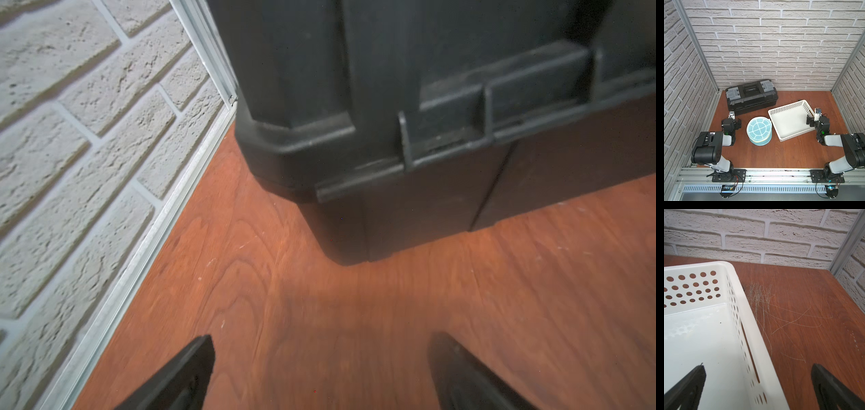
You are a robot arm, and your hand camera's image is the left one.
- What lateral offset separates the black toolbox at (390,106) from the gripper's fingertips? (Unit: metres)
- right 0.021 m
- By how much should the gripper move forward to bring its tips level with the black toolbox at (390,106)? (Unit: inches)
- 0.6 in
